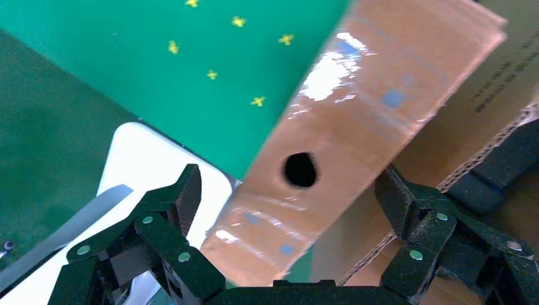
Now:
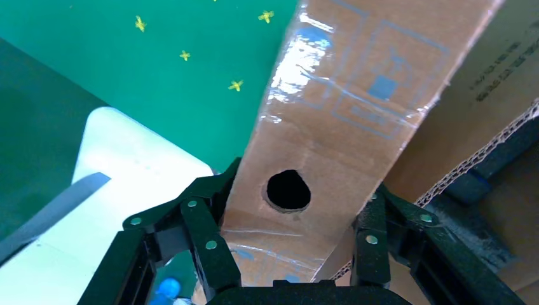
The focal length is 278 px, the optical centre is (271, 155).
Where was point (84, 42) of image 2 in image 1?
[122, 64]
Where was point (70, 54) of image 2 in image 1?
[110, 74]
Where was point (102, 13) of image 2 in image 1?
[140, 38]
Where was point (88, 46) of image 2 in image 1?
[125, 67]
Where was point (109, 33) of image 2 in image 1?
[145, 56]
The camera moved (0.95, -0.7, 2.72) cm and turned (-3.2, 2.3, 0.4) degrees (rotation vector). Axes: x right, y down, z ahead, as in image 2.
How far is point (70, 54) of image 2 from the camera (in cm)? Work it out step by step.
Match in image 1: (110, 74)
Lens distortion: small
Without the rotation = (110, 74) rotated by (3.2, -2.3, -0.4) degrees = (91, 56)
Parallax in x = 91 - 70 = 21 px
Pixels from centre = 91 - 271 = -180 px
Depth = (focal length * move right - pixels from centre * move ahead) / parallax = (278 * 0.95 - (-180) * 2.72) / 21 = (264.1 - (-489.6)) / 21 = 753.7 / 21 = 35.9 cm
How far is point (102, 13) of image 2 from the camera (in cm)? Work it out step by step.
Match in image 1: (140, 38)
Lens distortion: small
Without the rotation = (140, 38) rotated by (3.2, -2.3, -0.4) degrees = (122, 18)
Parallax in x = 122 - 102 = 20 px
Pixels from centre = 122 - 271 = -149 px
Depth = (focal length * move right - pixels from centre * move ahead) / parallax = (278 * 0.95 - (-149) * 2.72) / 20 = (264.1 - (-405.28)) / 20 = 669.38 / 20 = 33.5 cm
